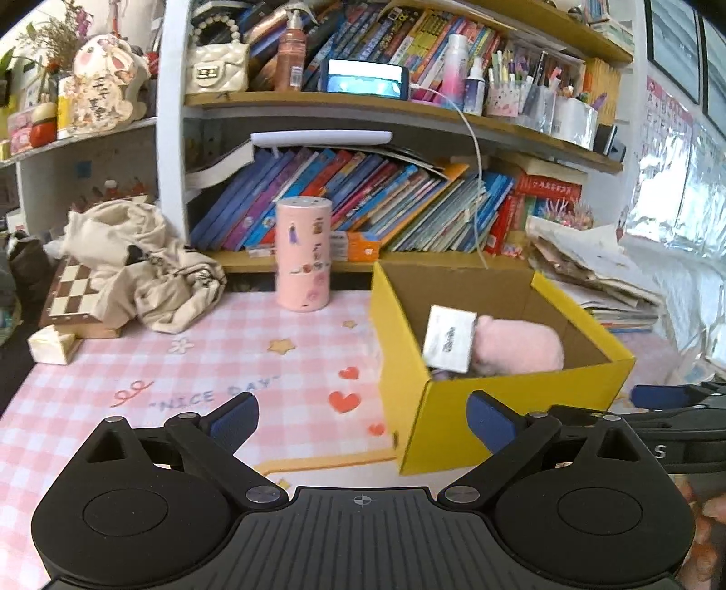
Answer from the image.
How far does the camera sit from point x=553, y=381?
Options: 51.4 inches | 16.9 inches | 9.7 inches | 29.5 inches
9.7 inches
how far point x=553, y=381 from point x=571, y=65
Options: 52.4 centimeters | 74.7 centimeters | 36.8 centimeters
74.7 centimeters
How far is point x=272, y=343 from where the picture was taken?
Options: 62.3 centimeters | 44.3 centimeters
44.3 centimeters
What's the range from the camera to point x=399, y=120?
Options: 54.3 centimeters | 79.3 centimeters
54.3 centimeters
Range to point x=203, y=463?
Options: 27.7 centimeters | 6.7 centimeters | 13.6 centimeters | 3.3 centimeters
6.7 centimeters
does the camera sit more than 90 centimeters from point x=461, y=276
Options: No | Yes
No
